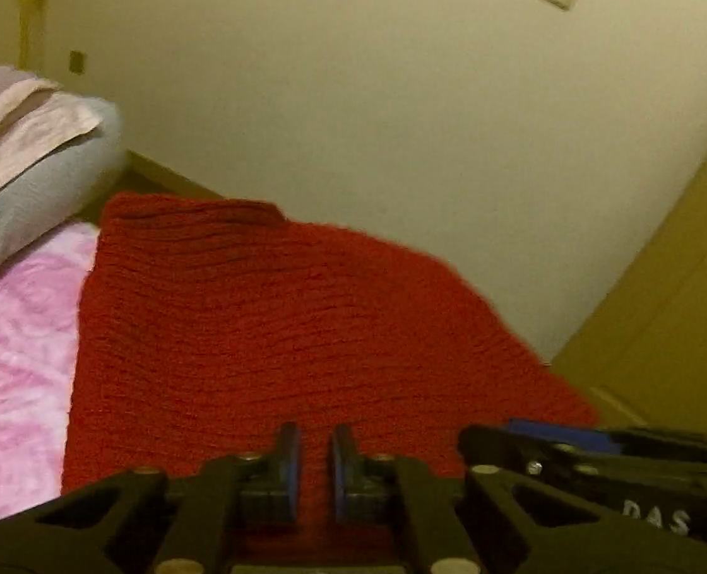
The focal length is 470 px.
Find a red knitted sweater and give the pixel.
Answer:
(264, 330)

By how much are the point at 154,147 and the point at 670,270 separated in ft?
5.138

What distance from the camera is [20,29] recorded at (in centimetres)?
115.2

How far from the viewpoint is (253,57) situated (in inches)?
46.65

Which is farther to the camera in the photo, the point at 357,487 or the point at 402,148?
the point at 402,148

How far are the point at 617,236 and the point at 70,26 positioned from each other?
5.977 ft

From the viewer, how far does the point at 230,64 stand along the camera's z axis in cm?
121.3

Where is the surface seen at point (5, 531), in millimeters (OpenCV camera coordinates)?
(-55, 39, 54)

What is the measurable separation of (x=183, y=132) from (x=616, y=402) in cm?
154.7

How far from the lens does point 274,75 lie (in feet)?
3.927

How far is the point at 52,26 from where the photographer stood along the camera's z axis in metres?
1.257

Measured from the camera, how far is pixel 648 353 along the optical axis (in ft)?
3.628

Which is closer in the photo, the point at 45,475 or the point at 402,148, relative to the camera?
the point at 45,475

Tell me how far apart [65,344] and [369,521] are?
0.502 meters

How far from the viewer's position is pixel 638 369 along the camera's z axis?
1.140 m

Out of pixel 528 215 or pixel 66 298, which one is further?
pixel 528 215

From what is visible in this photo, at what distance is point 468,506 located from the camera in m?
0.084

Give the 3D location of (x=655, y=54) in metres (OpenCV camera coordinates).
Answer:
(0.709, -0.551, 0.846)
